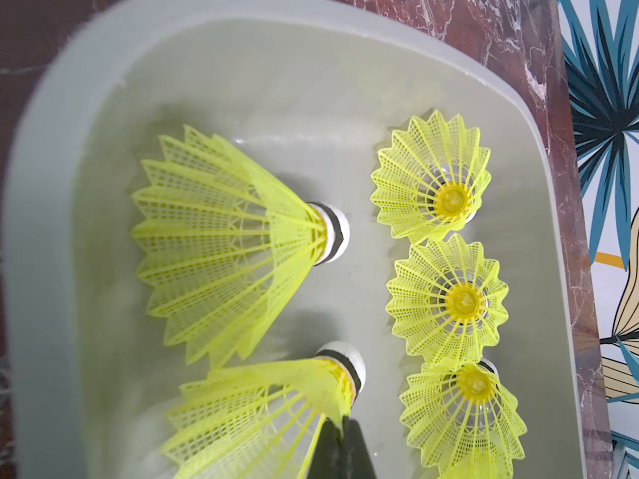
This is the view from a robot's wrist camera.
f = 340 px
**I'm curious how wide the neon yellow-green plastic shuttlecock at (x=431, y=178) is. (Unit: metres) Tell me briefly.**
The physical width of the neon yellow-green plastic shuttlecock at (x=431, y=178) comes out to 0.058 m.

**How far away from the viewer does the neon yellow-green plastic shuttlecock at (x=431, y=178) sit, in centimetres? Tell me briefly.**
The range from the camera to the neon yellow-green plastic shuttlecock at (x=431, y=178) is 19.3 cm.

